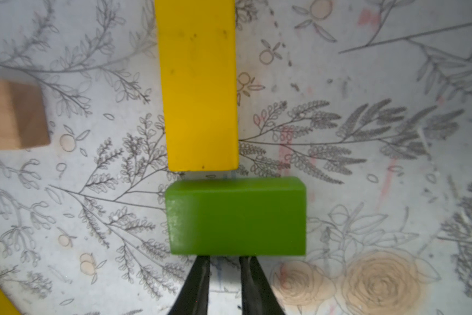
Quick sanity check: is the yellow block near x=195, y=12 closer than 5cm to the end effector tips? no
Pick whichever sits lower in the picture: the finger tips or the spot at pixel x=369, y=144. the finger tips
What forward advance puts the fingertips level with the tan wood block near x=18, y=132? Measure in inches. 0.6in
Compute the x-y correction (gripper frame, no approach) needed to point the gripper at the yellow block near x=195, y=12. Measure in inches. 0.4in to the left / 3.9in up
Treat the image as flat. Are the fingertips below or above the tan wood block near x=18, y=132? below
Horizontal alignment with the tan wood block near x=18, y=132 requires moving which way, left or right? left
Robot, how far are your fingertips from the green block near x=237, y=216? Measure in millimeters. 31mm
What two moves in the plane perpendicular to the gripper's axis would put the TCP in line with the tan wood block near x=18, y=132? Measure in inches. 3.7in to the left / 2.3in up
